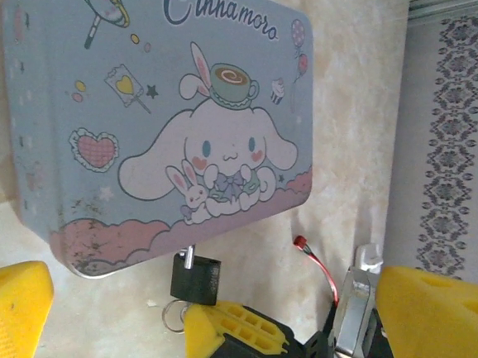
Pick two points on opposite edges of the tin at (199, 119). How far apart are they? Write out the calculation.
Actual size: about 18.2 cm
Opposite edges: (11, 119), (312, 119)
Apparent size = 312 - 11 = 301 px
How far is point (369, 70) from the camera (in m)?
0.485
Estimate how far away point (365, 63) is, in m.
0.473
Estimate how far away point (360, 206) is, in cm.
49.4
